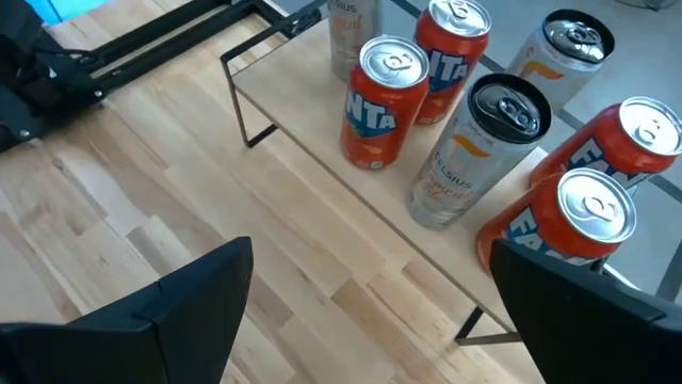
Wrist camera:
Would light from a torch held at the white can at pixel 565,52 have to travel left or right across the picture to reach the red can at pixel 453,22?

Left.

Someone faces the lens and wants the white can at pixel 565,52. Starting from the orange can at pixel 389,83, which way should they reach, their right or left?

Left.

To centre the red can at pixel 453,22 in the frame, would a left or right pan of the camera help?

Right.

